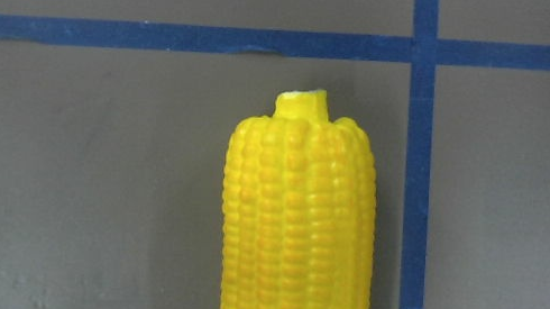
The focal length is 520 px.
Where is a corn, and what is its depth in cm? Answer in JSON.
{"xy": [299, 173], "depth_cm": 15.6}
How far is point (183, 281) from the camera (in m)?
0.200
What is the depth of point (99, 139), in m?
0.194
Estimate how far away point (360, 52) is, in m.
0.198
